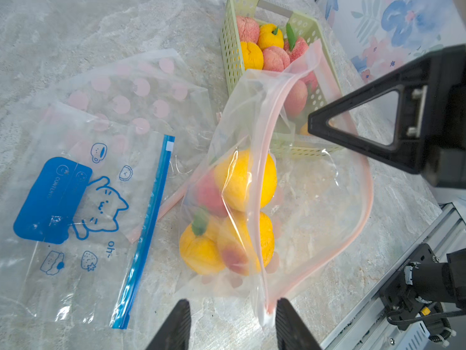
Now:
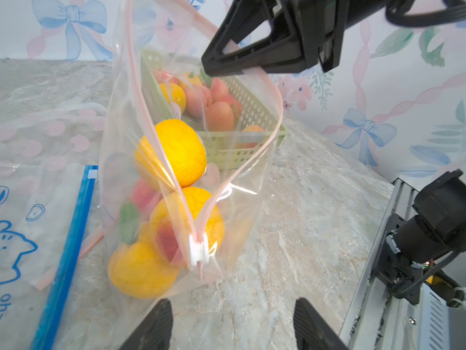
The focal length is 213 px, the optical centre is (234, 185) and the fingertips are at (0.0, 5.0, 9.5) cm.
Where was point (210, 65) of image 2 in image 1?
[316, 127]
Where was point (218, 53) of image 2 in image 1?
[327, 119]
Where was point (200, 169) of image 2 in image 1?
[269, 199]
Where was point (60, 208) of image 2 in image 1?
[144, 173]
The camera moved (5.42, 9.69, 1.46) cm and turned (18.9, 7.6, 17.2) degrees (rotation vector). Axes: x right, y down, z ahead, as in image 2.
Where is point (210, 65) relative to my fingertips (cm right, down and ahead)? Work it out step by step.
Same point in image 1: (316, 127)
Lens distortion: small
Corrected for the turn = (316, 127) rotated by (-18.9, -7.6, -17.2) degrees = (273, 183)
Parallax in y = 183 − 65 = 118 px
Pixels from centre = 183 − 185 = -2 px
Depth = (focal length × move down − pixels from centre × move ahead) / parallax = (213 × 9.69 − (-2) × 1.46) / 118 = (2063.97 − (-2.92)) / 118 = 2066.89 / 118 = 17.5 cm
Right of the camera ≈ -2.0 cm
Down from the camera ≈ -9.2 cm
From the fingertips = (right, down, depth) − fingertips = (-2.0, -9.2, 17.5) − (0.0, 5.0, 9.5) = (-2.0, -14.2, 8.0) cm
Between the fingers? no
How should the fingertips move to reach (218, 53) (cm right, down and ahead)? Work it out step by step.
Same point in image 1: (327, 119)
Lens distortion: small
Corrected for the turn = (327, 119) rotated by (-18.9, -7.6, -17.2) degrees = (280, 174)
Parallax in y = 174 − 53 = 121 px
Pixels from centre = 174 − 185 = -11 px
Depth = (focal length × move down − pixels from centre × move ahead) / parallax = (213 × 9.69 − (-11) × 1.46) / 121 = (2063.97 − (-16.06)) / 121 = 2080.03 / 121 = 17.2 cm
Right of the camera ≈ -1.3 cm
Down from the camera ≈ -10.0 cm
From the fingertips = (right, down, depth) − fingertips = (-1.3, -10.0, 17.2) − (0.0, 5.0, 9.5) = (-1.3, -15.0, 7.7) cm
Between the fingers? no
